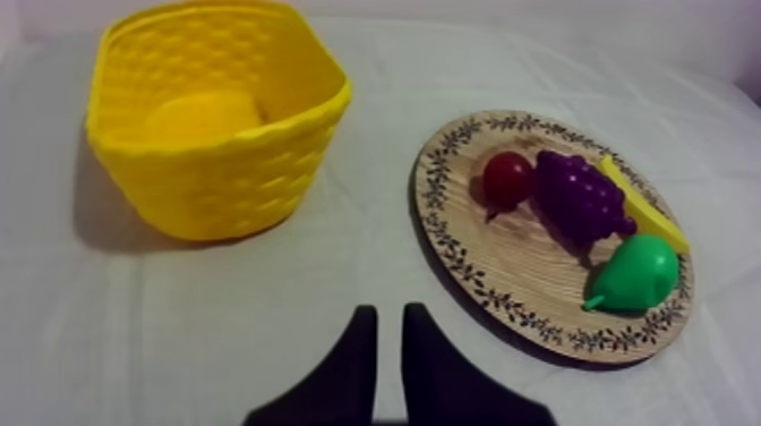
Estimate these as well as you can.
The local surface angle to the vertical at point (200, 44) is 6°.
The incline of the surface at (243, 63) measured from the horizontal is 78°.
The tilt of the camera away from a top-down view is 42°.
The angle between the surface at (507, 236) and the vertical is 88°.
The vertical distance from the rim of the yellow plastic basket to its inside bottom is 4.4 inches.
